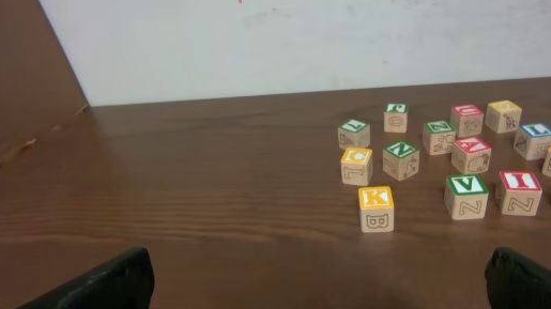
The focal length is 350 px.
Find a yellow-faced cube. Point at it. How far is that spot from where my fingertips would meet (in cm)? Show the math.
Where the fingertips would meet: at (312, 267), depth ≈ 9.5 cm
Yellow-faced cube: at (376, 202), depth ≈ 31.3 cm
Ahead = object depth - fingertip depth = 31.3 - 9.5 = 21.8 cm
Right of the fingertips ≈ 5.5 cm
Down from the fingertips ≈ 1.8 cm
Straight-line distance = √(ahead² + right² + down²) = √(21.8² + 5.5² + 1.8²) = 22.6 cm
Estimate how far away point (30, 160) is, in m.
0.52
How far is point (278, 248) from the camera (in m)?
0.32
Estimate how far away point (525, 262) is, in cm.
8.1
